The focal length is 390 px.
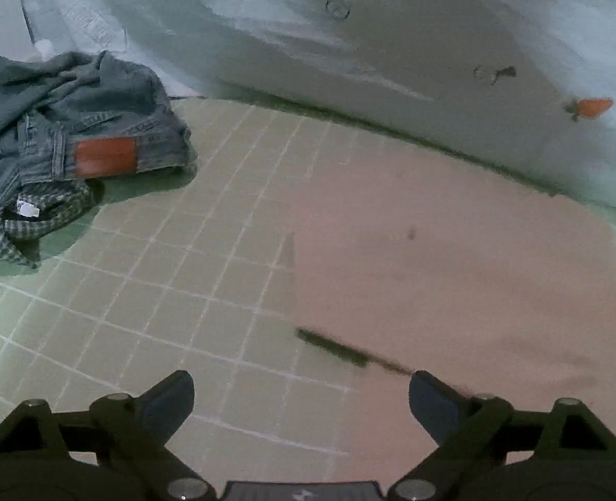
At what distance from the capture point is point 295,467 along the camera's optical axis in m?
0.20

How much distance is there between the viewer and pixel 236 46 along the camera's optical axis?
1.555 ft

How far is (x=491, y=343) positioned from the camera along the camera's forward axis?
0.28 metres

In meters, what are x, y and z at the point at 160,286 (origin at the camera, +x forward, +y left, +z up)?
(0.292, 0.119, -0.028)

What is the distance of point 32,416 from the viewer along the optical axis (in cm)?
7.0

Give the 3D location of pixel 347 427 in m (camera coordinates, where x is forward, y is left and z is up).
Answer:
(0.227, -0.026, -0.113)

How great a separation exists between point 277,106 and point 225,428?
45.8 cm

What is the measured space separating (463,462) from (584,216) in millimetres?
510

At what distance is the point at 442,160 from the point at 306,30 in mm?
245

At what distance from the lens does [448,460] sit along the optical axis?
0.06 meters

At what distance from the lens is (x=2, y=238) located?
0.856 feet

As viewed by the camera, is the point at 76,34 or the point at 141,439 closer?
the point at 141,439

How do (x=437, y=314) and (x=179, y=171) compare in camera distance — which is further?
(x=179, y=171)

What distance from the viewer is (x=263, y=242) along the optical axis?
13.31 inches

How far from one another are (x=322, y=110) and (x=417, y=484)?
54.2 cm

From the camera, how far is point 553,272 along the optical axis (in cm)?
34.3

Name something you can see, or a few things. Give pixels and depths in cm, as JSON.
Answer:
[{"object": "pink long-sleeved garment", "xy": [447, 282], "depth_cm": 32.5}, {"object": "green checked bed sheet", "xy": [157, 282], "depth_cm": 29.6}]

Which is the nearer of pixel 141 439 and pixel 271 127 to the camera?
pixel 141 439
